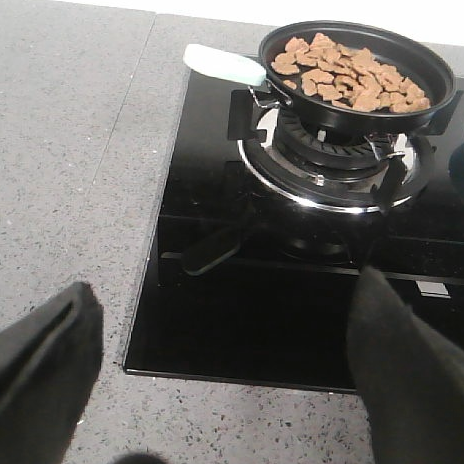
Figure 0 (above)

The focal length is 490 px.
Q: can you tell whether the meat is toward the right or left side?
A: right
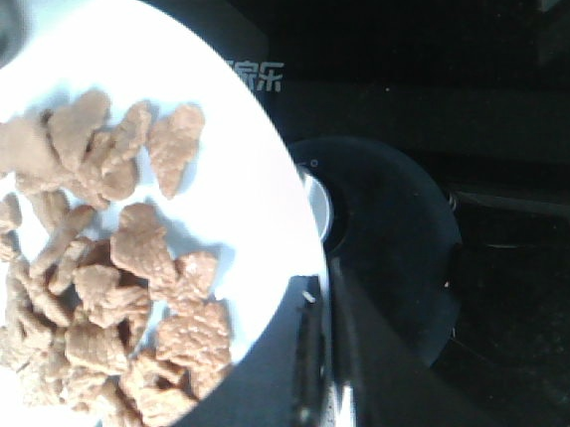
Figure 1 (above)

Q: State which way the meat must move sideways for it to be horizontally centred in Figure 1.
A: right
